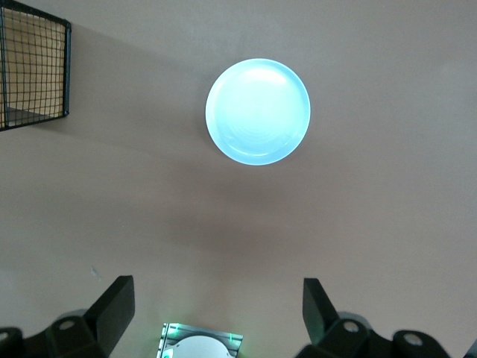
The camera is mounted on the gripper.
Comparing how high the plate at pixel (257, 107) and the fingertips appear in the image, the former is higher.
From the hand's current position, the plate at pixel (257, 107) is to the right.
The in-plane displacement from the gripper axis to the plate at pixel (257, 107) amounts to 4.5 cm right and 14.8 cm up.
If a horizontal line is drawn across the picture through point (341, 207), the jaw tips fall below it.
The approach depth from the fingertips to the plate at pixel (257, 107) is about 37.6 cm.
